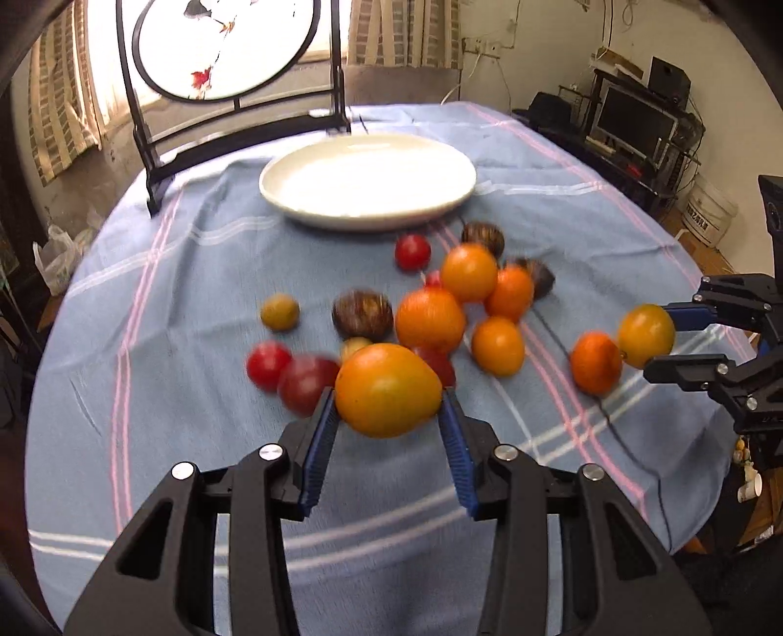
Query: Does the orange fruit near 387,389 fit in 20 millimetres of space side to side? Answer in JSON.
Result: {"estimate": false}
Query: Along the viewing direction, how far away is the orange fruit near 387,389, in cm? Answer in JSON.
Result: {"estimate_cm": 10}
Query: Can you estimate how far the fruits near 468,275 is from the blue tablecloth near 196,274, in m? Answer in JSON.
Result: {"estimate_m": 0.24}
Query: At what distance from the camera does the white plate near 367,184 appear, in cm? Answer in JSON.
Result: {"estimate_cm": 34}
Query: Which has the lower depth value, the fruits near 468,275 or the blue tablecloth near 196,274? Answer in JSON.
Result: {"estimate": "fruits"}
